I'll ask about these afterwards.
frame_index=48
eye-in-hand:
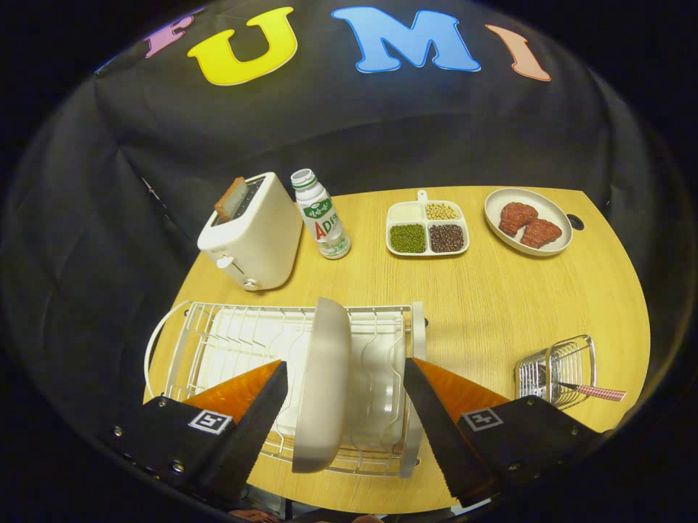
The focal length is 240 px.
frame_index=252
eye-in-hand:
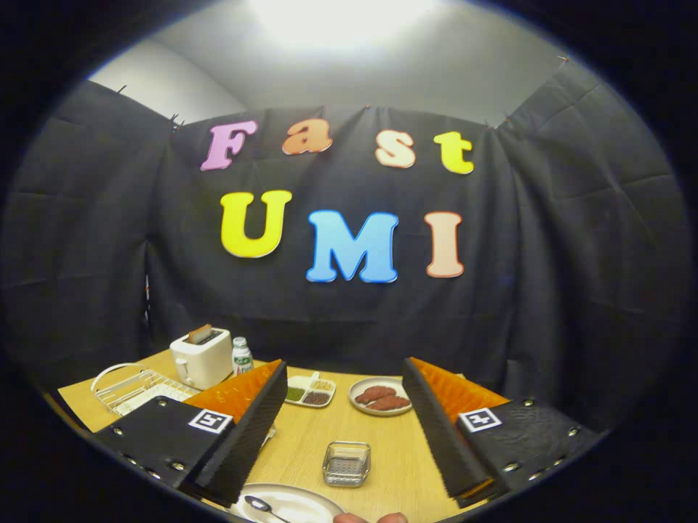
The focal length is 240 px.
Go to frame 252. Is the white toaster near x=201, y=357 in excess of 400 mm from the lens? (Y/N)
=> Y
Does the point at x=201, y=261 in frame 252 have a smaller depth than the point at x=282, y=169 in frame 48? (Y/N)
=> N
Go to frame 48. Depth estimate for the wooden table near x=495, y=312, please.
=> about 316 mm
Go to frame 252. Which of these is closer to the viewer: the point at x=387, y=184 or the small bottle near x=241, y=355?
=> the small bottle near x=241, y=355
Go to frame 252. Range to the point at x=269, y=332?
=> about 885 mm
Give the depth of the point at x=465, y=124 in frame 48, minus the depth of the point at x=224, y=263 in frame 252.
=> -385 mm
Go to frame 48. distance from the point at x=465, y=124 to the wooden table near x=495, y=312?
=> about 568 mm
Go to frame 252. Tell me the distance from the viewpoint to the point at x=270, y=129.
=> about 902 mm
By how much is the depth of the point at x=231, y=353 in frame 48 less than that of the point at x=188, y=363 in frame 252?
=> 109 mm
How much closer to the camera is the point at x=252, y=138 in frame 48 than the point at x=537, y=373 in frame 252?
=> 82 mm
